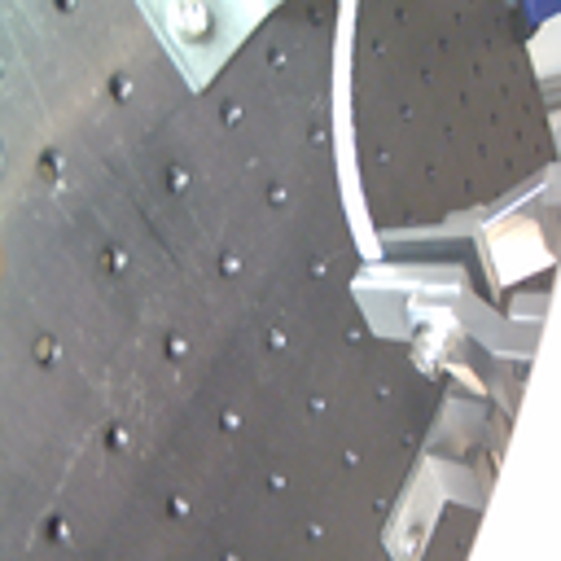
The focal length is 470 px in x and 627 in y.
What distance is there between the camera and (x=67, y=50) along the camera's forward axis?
4.19 inches

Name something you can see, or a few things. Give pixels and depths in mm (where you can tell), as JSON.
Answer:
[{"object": "fixture", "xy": [208, 28], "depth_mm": 128}, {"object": "cable", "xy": [348, 155]}]

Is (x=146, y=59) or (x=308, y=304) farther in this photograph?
(x=308, y=304)

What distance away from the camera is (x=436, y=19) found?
205mm

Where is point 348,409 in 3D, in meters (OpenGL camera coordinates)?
(0.026, -0.034, -0.165)

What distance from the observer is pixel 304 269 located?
153 millimetres

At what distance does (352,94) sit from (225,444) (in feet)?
0.343

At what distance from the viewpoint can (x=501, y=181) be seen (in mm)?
243

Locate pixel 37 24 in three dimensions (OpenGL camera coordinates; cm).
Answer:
(-6.1, 4.9, -10.1)

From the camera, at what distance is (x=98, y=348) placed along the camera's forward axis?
0.112 metres

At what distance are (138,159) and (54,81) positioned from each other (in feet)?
0.089

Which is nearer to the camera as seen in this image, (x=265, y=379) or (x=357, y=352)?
(x=265, y=379)

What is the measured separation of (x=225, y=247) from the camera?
0.135 meters

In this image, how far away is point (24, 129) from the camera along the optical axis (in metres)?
0.101

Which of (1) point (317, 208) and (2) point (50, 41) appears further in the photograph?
(1) point (317, 208)

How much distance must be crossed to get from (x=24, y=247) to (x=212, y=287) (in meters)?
0.053

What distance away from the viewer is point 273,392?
0.145 meters

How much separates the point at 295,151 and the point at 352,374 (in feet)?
0.208
